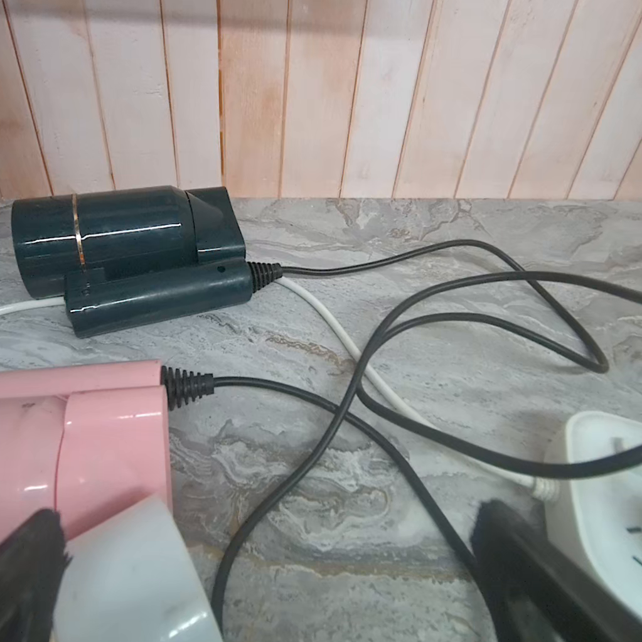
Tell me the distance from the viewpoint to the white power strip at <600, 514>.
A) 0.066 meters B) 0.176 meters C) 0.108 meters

B) 0.176 meters

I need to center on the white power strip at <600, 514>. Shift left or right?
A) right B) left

A) right

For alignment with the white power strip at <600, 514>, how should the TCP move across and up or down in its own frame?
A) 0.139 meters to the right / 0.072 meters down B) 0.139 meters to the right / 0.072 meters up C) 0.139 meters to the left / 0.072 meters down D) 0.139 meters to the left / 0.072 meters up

A) 0.139 meters to the right / 0.072 meters down

